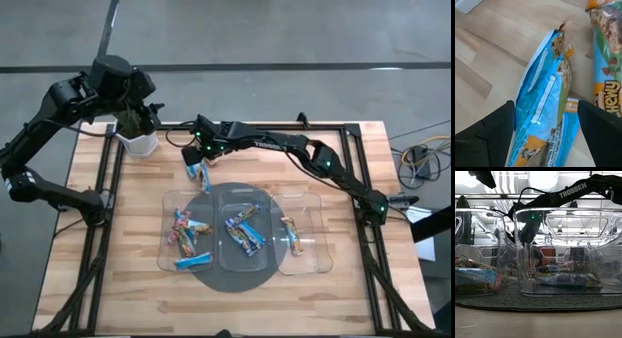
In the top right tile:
**Question:** Find the gripper displacement, left-right and up-down in the camera view, that aligns it with the light blue bar at column 543, row 118. [millimeters]
**Answer:** 4 left and 20 down

**Question:** Say the depth of the light blue bar at column 543, row 118. [millimeters] Number only.
**Answer:** 132

